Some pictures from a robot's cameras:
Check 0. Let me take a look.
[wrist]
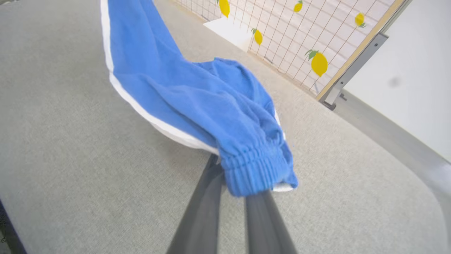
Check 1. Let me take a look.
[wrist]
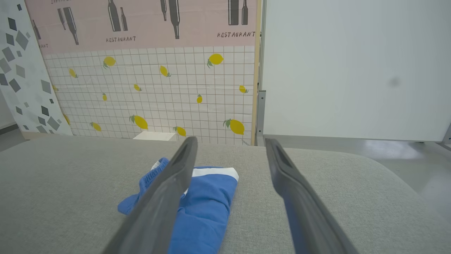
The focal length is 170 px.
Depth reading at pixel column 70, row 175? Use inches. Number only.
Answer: 13.7
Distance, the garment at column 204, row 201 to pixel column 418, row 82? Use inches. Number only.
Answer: 51.3
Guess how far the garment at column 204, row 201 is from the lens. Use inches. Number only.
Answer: 10.0
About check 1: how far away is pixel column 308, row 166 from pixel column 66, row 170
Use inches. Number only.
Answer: 20.7
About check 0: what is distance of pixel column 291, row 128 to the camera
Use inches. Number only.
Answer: 12.3
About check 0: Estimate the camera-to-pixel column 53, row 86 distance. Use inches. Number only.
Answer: 11.0
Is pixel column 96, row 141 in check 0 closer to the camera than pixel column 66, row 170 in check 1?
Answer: yes
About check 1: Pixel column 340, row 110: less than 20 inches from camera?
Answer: no
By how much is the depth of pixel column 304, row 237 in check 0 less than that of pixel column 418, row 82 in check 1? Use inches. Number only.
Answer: 26.8
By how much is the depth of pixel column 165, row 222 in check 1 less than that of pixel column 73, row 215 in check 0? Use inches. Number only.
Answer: 5.1
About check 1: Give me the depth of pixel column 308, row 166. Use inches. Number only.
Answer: 14.9
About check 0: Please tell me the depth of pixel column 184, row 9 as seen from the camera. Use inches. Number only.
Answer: 44.7
